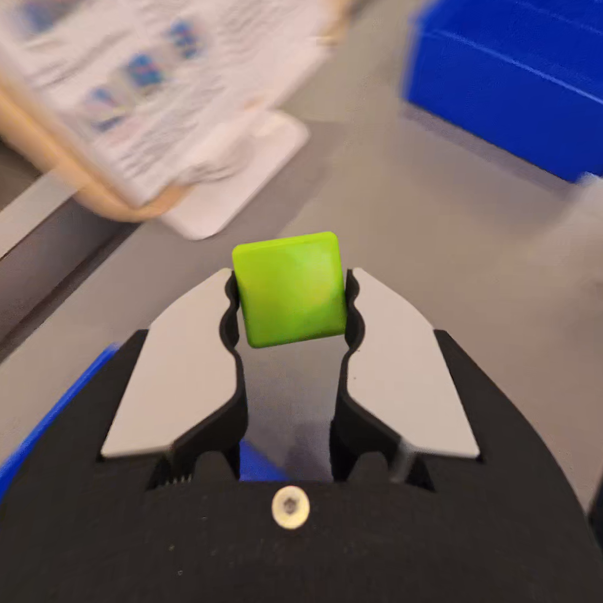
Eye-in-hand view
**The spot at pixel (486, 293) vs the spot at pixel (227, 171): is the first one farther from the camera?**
no

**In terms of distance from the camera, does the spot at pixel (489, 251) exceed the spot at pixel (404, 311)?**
yes

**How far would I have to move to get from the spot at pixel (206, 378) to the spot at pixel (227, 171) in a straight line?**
40.2 centimetres

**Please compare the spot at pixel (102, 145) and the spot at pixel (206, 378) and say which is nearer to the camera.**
the spot at pixel (206, 378)

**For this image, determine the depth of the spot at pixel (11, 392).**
34.3 centimetres

